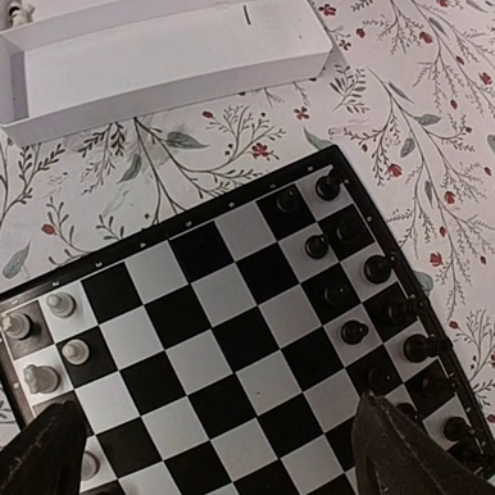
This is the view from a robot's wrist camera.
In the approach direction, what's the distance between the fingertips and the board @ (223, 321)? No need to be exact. 0.15 metres.
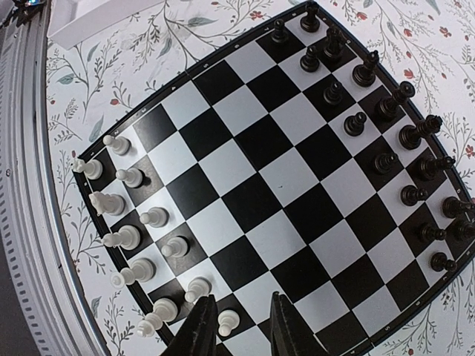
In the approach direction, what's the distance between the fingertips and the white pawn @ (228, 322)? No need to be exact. 0.04 metres.
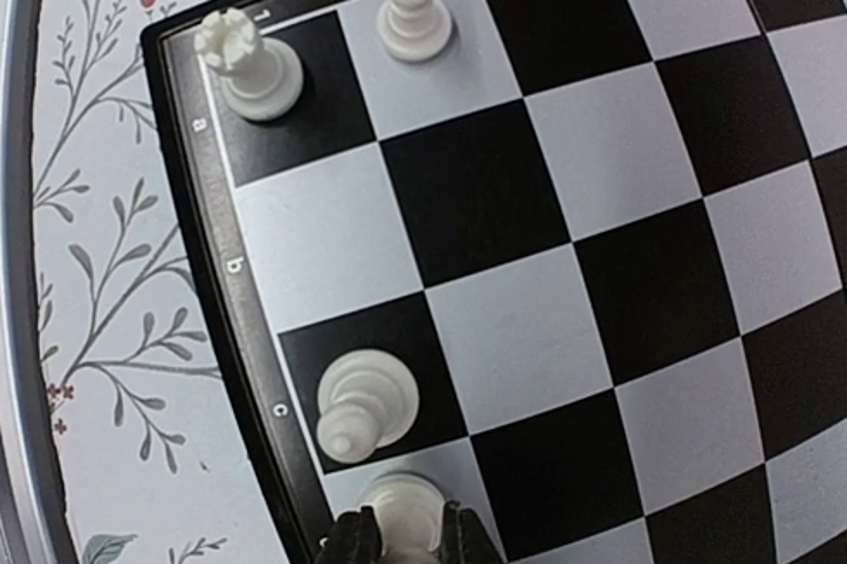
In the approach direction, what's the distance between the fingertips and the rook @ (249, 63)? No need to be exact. 0.05 metres.
